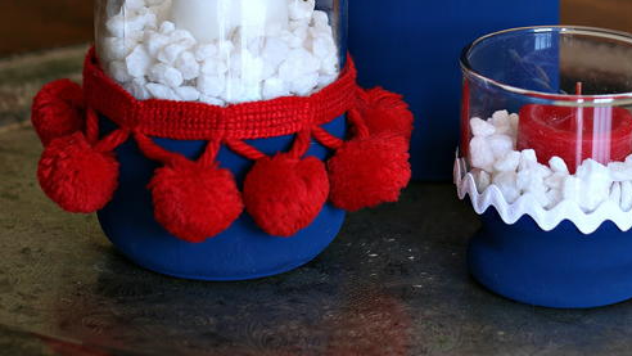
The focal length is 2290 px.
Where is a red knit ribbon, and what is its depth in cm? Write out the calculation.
Location: (233, 129)
Edge pixels: (45, 147), (407, 160)
Span in pixels = sqrt((407 - 45)^2 + (160 - 147)^2) = 362 px
Actual span ≈ 11.4 cm
Distance from the camera = focal length * actual span / span in pixels = 2290 * 11.4 / 362 = 72.1 cm
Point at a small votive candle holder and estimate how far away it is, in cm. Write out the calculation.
Location: (568, 162)
Edge pixels: (565, 306), (573, 28)
Span in pixels = sqrt((573 - 565)^2 + (306 - 28)^2) = 278 px
Actual span ≈ 8.8 cm
Distance from the camera = focal length * actual span / span in pixels = 2290 * 8.8 / 278 = 72.5 cm
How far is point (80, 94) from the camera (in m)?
0.763
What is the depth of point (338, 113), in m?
0.744
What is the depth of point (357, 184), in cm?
73.5
